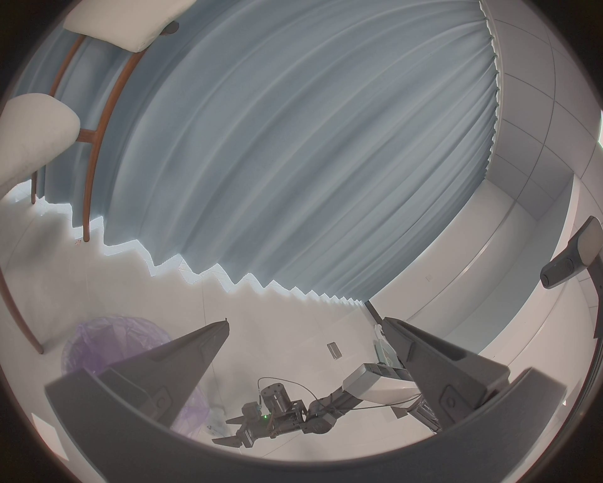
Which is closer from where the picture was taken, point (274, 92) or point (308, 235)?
point (274, 92)

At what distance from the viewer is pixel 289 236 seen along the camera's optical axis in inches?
32.29

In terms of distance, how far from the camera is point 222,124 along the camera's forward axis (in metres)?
0.330

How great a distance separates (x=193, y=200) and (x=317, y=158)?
46.1cm

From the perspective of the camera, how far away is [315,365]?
0.745 metres

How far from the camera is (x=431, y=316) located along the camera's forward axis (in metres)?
1.694

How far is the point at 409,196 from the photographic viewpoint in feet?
3.053

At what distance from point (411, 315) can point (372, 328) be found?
632 millimetres

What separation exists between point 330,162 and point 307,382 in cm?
98.1

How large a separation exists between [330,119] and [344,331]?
145.7 centimetres

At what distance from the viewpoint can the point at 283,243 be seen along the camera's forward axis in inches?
32.79

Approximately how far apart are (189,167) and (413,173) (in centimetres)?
107.0

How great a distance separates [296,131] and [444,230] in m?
2.525

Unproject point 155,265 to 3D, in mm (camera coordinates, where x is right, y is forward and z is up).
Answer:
(-552, 476, -91)

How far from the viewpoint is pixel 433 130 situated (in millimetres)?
600

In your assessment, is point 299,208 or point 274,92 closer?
point 274,92

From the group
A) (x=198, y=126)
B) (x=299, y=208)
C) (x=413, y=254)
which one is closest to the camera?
(x=198, y=126)

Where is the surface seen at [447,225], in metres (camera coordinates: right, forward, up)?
(2.050, 1.808, 0.228)

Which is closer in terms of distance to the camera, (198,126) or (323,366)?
(198,126)

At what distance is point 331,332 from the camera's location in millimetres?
1117

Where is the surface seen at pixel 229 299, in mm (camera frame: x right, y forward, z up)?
(-338, 691, -268)

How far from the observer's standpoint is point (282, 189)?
2.034 feet

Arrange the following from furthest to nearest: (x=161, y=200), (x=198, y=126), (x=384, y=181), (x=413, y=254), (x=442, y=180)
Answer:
1. (x=413, y=254)
2. (x=442, y=180)
3. (x=384, y=181)
4. (x=161, y=200)
5. (x=198, y=126)
